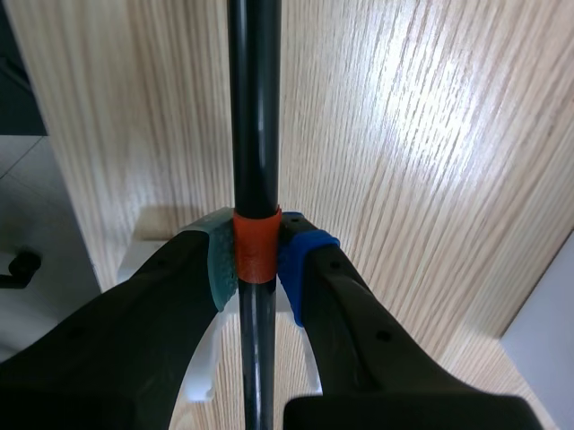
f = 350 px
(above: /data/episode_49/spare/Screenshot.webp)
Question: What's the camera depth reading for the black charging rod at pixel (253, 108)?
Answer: ~83 millimetres

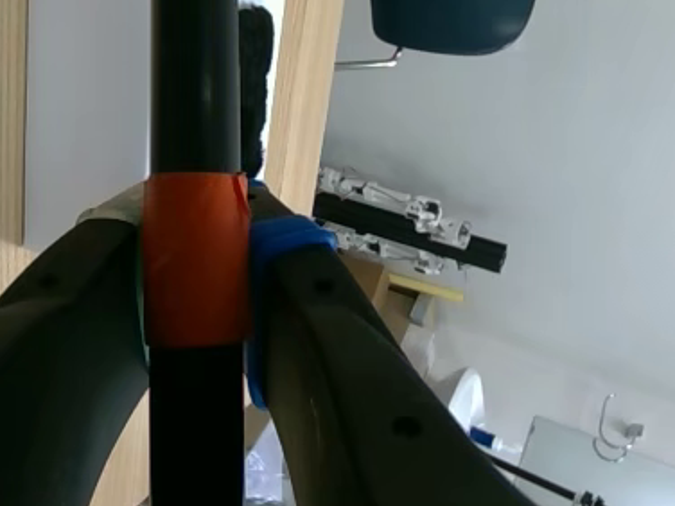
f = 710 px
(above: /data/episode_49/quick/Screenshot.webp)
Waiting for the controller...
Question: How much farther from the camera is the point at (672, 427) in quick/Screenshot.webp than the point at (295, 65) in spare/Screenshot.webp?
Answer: 2369 millimetres

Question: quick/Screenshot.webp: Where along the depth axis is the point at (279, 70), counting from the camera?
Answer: ~544 millimetres

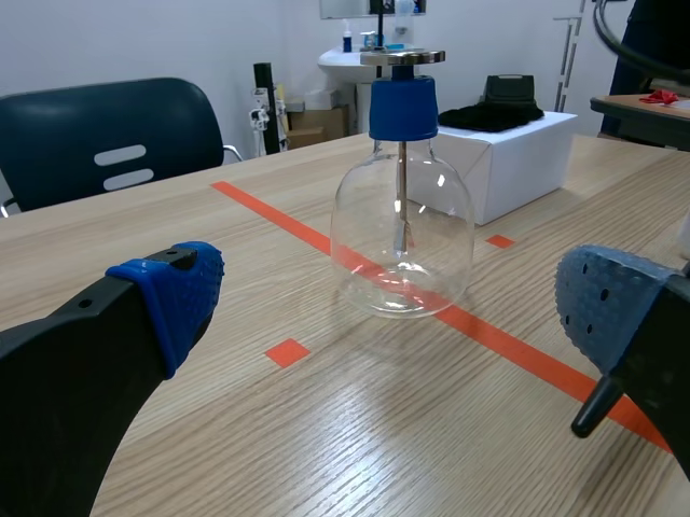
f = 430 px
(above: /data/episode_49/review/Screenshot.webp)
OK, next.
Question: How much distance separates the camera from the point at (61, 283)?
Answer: ~323 millimetres

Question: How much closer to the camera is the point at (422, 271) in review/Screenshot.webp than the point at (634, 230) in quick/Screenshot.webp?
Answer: 1642 millimetres

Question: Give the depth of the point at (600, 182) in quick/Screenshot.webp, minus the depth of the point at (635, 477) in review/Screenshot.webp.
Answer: 1628 millimetres

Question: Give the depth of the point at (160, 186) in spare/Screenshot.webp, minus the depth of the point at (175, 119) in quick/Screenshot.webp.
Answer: 36 millimetres

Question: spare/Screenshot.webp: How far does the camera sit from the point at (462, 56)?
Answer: ~121 millimetres

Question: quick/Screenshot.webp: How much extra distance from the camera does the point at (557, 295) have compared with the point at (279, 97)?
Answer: ~1719 millimetres

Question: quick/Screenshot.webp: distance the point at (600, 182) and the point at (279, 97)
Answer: ~1429 millimetres

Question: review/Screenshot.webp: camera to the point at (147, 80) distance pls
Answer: ~921 millimetres

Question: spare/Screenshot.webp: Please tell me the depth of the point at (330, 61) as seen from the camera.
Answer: ~118 millimetres

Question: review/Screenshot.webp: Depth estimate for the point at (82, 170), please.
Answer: ~840 millimetres

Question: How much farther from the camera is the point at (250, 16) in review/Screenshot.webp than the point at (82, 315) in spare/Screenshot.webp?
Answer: 2022 millimetres

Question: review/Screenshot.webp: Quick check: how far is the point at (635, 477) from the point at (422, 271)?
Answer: ~135 millimetres

